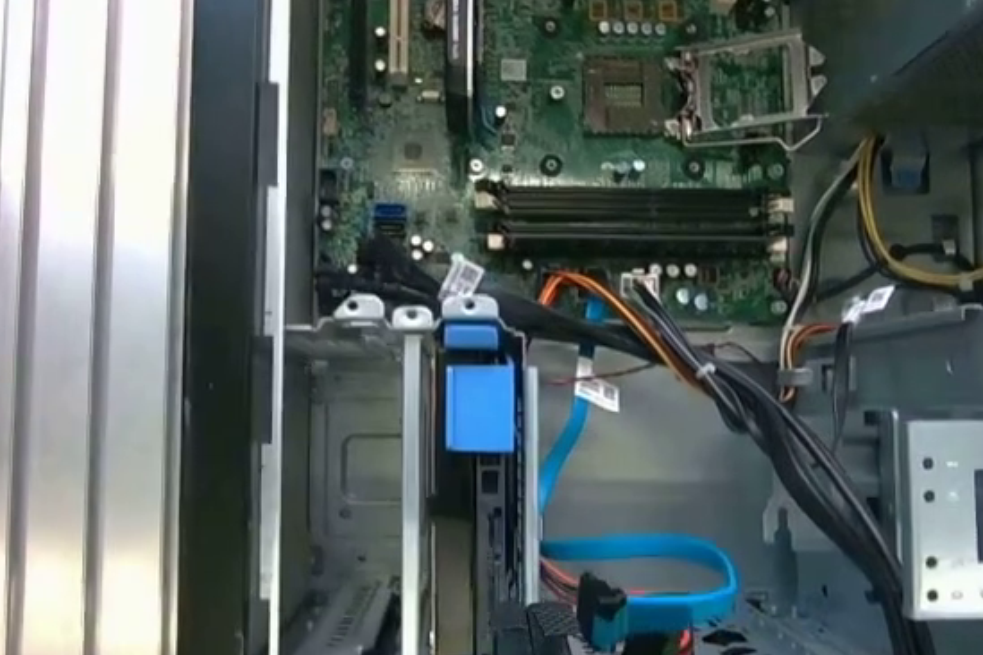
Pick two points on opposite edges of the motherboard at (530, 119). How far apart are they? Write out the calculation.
Actual size ≈ 23.4 cm
Endpoints: (321, 115), (783, 126)
Apparent size = √((783 - 321)² + (126 - 115)²) = 462 px
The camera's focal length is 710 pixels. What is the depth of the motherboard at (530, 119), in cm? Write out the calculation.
Distance = focal length · actual size / apparent size = 710 · 23.4 / 462 = 36.0 cm
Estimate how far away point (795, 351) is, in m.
0.35
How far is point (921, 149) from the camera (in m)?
0.38
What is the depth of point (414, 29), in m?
0.37
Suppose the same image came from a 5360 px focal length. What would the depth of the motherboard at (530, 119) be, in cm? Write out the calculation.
Distance = focal length · actual size / apparent size = 5360 · 23.4 / 462 = 271.5 cm
